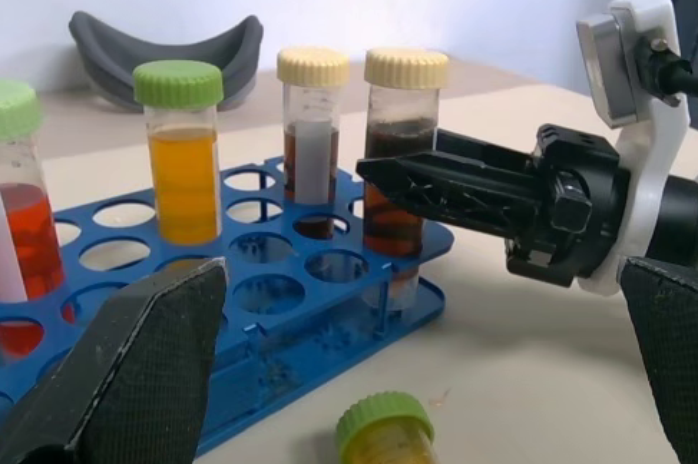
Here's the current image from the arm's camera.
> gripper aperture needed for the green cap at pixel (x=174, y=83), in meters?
0.033 m.
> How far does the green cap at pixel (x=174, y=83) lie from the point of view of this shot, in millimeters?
220 mm.
